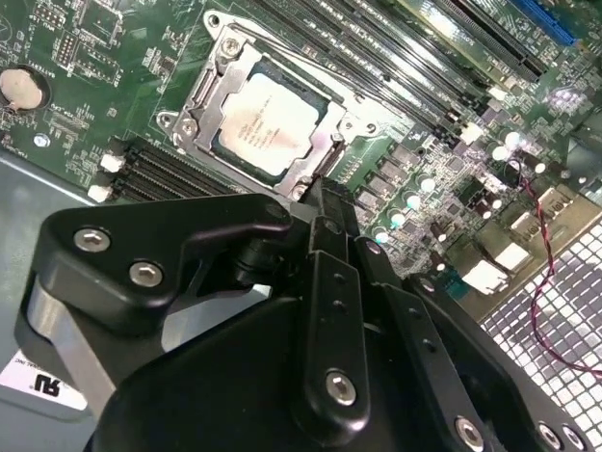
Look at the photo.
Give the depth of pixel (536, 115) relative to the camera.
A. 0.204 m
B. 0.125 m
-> A.
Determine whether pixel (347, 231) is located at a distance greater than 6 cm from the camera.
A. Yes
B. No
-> A.
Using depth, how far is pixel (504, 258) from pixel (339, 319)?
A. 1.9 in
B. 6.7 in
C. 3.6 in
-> B.
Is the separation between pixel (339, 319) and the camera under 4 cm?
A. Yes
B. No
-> B.
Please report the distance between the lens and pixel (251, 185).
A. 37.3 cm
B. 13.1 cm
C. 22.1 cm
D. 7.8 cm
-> C.
